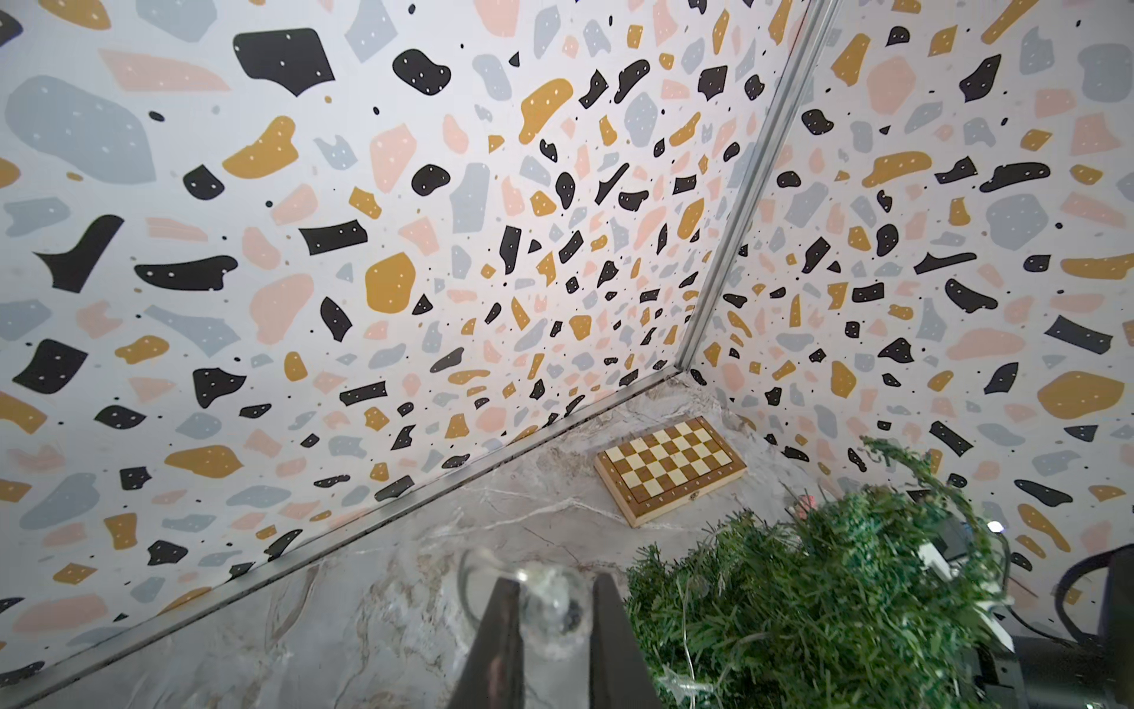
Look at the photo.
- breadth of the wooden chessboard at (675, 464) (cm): 12.3
